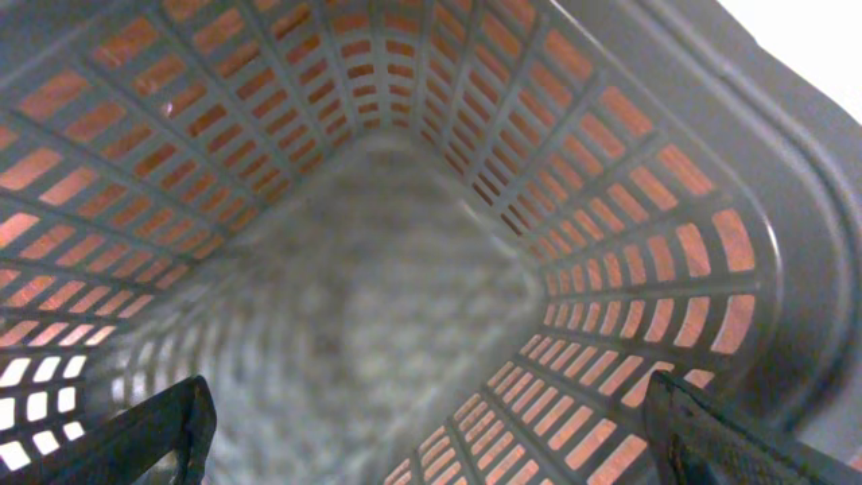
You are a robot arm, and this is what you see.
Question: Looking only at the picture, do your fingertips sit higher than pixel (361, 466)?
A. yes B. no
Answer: A

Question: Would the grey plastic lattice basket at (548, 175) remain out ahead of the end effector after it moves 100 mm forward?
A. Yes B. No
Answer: A

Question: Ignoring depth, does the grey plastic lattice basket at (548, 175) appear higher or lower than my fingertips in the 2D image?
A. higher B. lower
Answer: A

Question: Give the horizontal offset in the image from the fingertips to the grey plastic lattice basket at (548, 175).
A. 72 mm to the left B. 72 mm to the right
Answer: B

